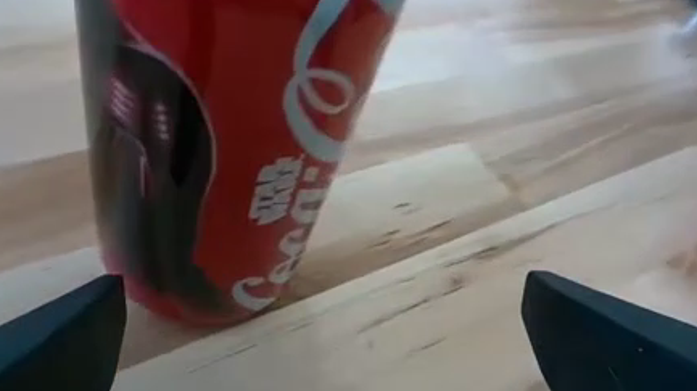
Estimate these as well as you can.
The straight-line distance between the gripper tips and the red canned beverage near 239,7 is 2.4 in.
